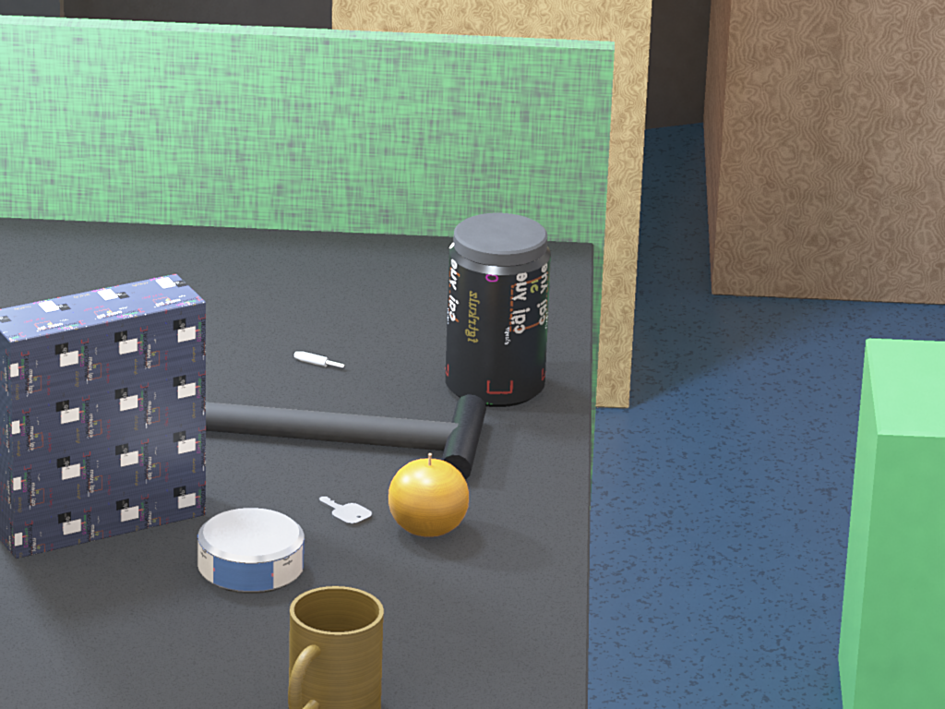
* **estimated depth of the surface at <558, 328>:** 3.6 meters
* **the hammer near <360, 428> distance from lens:** 3.3 meters
* **far object the mug near <335, 650> vs the surface at <879, 301>:** the surface at <879, 301>
